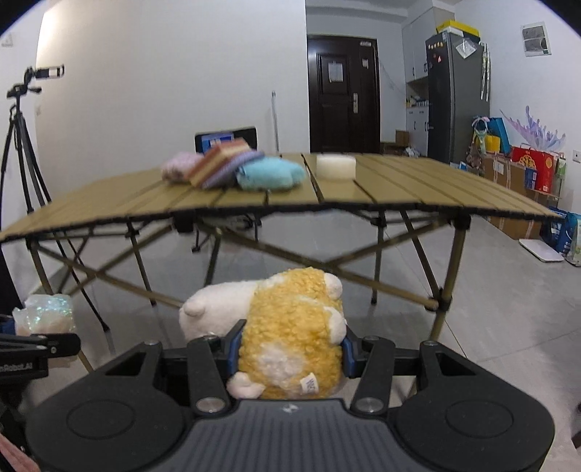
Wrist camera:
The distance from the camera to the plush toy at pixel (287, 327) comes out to 11 cm.
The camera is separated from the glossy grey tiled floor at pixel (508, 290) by 90 cm.
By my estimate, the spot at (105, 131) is 168 cm from the camera.
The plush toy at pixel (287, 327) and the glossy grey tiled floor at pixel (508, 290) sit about 125 cm from each other.
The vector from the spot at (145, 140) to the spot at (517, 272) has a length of 263 cm.
